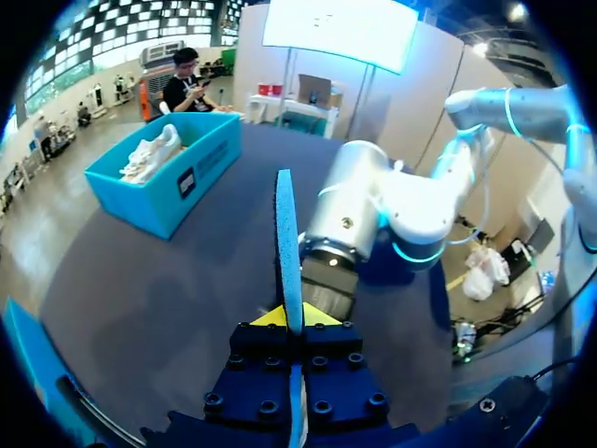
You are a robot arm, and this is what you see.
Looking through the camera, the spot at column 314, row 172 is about 58.0 centimetres away.
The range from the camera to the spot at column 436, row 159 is 156.5 centimetres.
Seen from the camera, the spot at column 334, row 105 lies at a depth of 135.7 centimetres.
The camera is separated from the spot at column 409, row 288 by 35.7 centimetres.
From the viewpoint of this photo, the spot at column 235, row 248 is 36.4 centimetres away.
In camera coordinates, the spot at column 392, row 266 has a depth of 39.1 centimetres.
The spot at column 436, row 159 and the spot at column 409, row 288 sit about 189.2 centimetres from each other.
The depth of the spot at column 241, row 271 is 33.6 centimetres.
